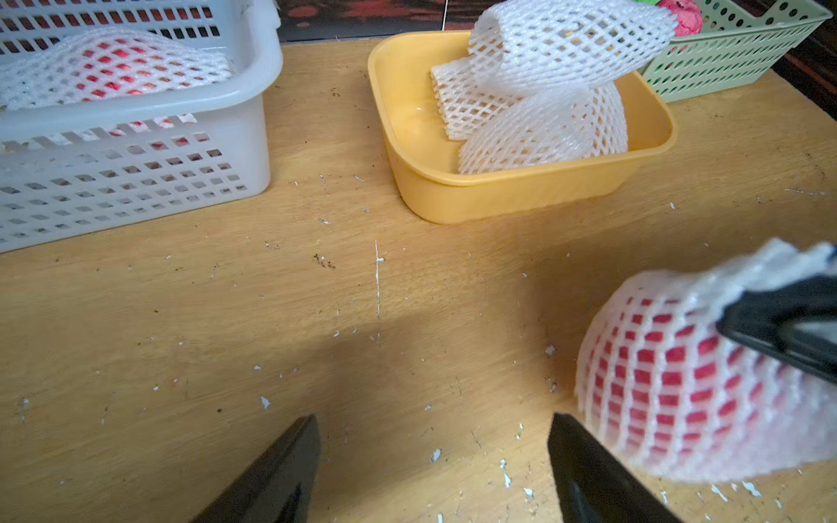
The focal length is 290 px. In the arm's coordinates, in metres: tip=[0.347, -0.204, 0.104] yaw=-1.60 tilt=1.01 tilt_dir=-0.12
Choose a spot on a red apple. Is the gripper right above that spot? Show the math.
Red apple: pixel (657, 375)
Where the gripper would land: (406, 439)
Offset right in the picture ≈ 0.096 m
Offset up in the picture ≈ 0.019 m
Picture right, in the arm's axes = (cos(yaw), sin(yaw)) = (cos(-1.60), sin(-1.60)) = (-0.029, -1.000)
Picture up, in the arm's axes = (-sin(yaw), cos(yaw)) = (1.000, -0.029)
Move = offset right × picture right + offset up × picture up = 0.096 × (-0.029, -1.000) + 0.019 × (1.000, -0.029) = (0.016, -0.097) m
Target = tip + move = (0.347, -0.204) + (0.016, -0.097) = (0.363, -0.301) m
Length of the move = √(0.016² + (-0.097)²) = 0.098 m
Lined up (within 0.02 m)? 0.098 ≥ 0.02, so no
